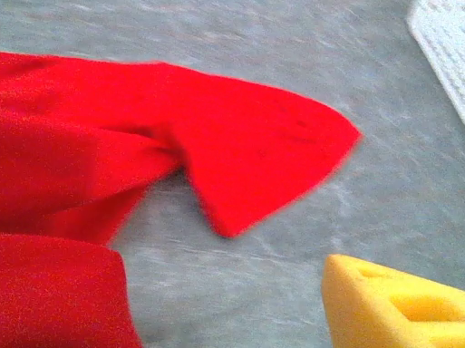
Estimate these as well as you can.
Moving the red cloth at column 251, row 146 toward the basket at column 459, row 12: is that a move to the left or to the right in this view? right
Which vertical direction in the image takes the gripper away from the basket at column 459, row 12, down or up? down
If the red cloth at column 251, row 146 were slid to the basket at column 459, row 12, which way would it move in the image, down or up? up
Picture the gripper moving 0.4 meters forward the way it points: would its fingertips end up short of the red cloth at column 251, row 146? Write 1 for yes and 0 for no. 0
